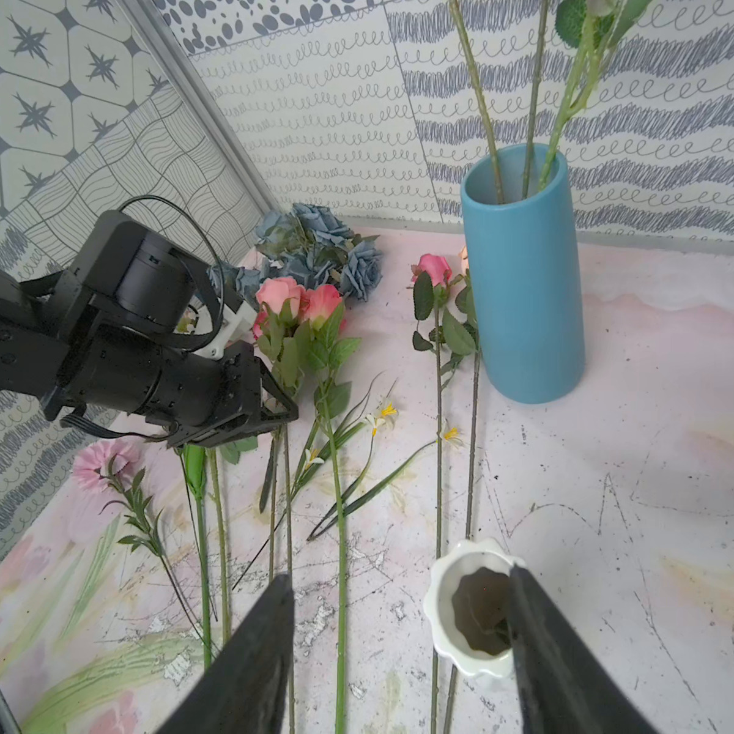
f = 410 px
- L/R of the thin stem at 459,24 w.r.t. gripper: Right.
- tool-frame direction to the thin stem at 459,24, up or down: Up.
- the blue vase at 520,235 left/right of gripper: Right.
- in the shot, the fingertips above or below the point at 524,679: Above.
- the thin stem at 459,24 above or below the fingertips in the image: Above.
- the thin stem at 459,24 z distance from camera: 26.7 cm.
